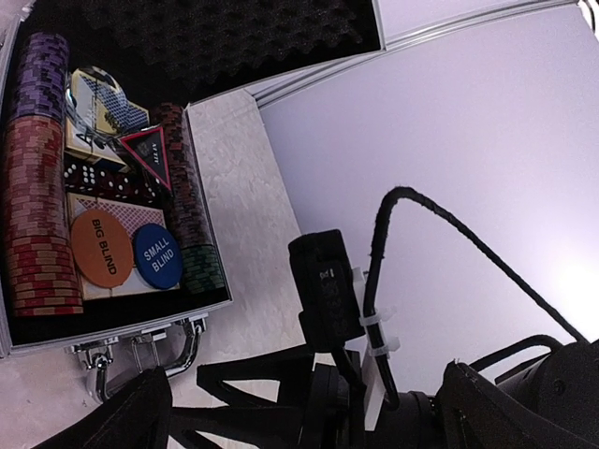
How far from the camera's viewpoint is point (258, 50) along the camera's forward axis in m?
0.261

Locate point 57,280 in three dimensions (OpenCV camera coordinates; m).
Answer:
(-0.110, 0.025, 0.121)

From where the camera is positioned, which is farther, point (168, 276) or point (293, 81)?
point (293, 81)

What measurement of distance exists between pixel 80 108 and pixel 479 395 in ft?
0.829

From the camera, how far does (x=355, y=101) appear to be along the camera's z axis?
2.337 ft

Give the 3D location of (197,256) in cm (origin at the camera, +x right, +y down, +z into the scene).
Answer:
(-7.9, 2.4, 24.7)

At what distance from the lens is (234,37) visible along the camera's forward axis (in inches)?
9.42

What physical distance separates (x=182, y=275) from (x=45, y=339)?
0.436 feet

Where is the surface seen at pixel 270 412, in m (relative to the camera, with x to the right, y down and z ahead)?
(-0.013, 0.084, 0.132)

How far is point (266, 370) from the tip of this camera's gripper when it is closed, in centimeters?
10.4

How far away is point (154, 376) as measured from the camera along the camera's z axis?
0.087 m

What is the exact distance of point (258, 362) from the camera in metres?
0.191

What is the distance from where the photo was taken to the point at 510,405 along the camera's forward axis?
0.199 feet

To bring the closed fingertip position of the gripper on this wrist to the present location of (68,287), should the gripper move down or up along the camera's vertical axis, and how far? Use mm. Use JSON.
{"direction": "up", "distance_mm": 22}

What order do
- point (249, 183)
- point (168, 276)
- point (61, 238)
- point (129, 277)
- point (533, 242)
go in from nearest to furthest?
point (61, 238) → point (129, 277) → point (168, 276) → point (249, 183) → point (533, 242)

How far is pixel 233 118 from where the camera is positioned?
1.755ft

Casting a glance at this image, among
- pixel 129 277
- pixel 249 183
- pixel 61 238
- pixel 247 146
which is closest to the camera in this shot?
pixel 61 238

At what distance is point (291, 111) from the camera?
2.460 feet

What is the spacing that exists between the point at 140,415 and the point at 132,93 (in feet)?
0.809

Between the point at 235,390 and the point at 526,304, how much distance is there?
2.275 ft

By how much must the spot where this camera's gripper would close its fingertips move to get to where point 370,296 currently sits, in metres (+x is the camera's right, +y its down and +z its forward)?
(0.028, -0.021, 0.039)

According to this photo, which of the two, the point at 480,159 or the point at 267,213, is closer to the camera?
the point at 267,213

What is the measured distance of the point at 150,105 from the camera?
0.261 m

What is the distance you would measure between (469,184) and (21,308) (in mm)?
734

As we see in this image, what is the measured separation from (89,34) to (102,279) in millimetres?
176

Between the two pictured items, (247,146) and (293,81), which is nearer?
(247,146)

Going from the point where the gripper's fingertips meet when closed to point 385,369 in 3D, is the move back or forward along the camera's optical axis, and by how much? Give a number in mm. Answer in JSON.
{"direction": "forward", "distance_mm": 34}
